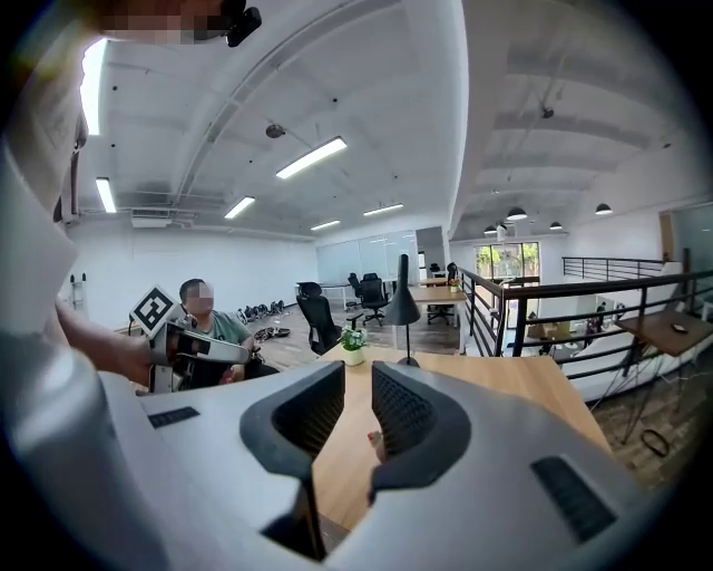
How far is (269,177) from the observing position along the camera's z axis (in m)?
3.333

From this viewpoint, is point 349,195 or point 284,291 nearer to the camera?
point 349,195

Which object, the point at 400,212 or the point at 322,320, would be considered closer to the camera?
the point at 322,320

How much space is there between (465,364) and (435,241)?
521.7 cm

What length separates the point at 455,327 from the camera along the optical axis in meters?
2.707

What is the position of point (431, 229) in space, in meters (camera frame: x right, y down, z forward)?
(2.441, -1.744, 5.130)

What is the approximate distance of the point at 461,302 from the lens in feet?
5.893

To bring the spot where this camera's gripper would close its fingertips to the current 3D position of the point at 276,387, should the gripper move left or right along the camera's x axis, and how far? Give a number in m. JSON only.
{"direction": "left", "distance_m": 0.031}

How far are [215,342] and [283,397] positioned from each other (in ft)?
0.700

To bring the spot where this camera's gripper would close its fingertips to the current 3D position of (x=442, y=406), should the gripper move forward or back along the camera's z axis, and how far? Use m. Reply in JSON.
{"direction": "back", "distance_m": 0.050}

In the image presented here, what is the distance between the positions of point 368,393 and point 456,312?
287.6 cm

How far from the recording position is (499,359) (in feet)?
2.005

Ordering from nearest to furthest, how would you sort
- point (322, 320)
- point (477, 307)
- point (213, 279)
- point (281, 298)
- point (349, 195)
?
point (322, 320), point (477, 307), point (213, 279), point (349, 195), point (281, 298)

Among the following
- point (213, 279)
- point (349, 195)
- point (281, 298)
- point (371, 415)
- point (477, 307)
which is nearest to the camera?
point (371, 415)

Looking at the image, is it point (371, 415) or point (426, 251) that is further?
point (426, 251)

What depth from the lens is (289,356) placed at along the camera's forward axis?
244.6 centimetres

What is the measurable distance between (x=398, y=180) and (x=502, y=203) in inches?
147.65

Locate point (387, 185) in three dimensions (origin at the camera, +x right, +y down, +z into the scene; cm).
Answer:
(86.6, -283.6, 449.9)

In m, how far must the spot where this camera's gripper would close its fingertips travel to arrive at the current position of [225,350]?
0.205

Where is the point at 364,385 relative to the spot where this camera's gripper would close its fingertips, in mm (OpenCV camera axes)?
(37, 380, 529)

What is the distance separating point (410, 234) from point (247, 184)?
16.187 feet

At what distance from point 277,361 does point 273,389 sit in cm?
278.2

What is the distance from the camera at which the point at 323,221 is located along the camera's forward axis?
245.63 inches

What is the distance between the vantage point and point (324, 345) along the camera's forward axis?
169.1 cm

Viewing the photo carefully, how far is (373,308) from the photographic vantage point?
11.495ft

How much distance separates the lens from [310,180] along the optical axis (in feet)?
12.567

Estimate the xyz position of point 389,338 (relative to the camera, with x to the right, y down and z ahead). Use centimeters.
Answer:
(54.0, 96.4, 274.9)
